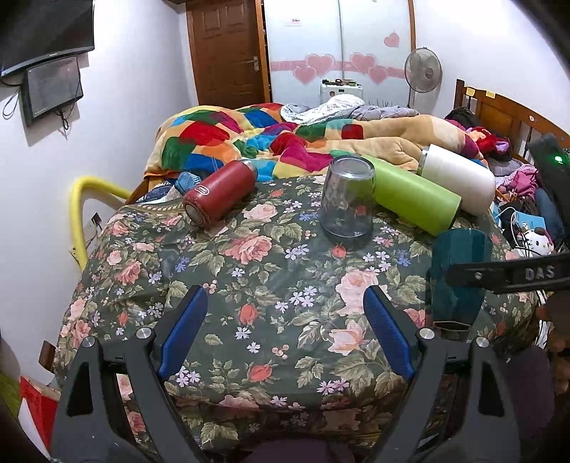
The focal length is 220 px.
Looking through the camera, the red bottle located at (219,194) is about 28.6 centimeters away.
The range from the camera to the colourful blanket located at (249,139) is 79.0 centimeters.
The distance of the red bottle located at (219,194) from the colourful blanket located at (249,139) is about 58.9 centimeters.
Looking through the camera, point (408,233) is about 26.0 centimeters away.
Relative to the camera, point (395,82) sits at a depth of 163.3 centimeters.
